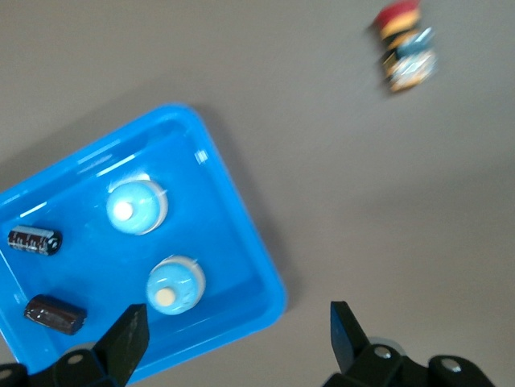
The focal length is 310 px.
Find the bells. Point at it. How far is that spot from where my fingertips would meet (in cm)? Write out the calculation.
Where the fingertips would meet: at (238, 308), depth ≈ 16.4 cm
Bells: at (137, 207), depth ≈ 32.8 cm
Ahead = object depth - fingertip depth = 32.8 - 16.4 = 16.4 cm
Right of the fingertips ≈ -11.8 cm
Down from the fingertips ≈ -4.6 cm
Straight-line distance = √(ahead² + right² + down²) = √(16.4² + (-11.8)² + (-4.6)²) = 20.7 cm
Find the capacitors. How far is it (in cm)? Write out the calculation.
Pixel: (35, 240)
Edge pixels: (32, 251), (36, 228)
Span in pixels = √((36 - 32)² + (251 - 228)²) = 23 px
Actual span ≈ 2.6 cm
Depth = focal length × actual span / span in pixels = 310 × 2.6 / 23 = 35.0 cm
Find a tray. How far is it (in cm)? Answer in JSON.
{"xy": [258, 243], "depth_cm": 32.9}
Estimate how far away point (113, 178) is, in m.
0.365
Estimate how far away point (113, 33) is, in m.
0.349
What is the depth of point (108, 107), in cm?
35.8
